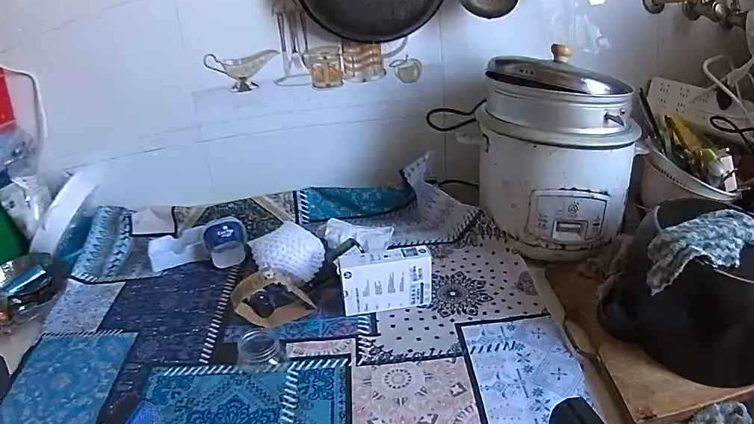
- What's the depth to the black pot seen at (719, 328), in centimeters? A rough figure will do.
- 36 centimeters
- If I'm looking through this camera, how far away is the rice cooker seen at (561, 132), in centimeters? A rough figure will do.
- 52 centimeters
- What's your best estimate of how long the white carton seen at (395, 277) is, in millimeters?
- 111 millimeters
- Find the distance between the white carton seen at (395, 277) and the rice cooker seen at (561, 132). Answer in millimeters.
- 284 millimeters
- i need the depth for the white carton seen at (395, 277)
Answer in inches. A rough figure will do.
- 22 inches
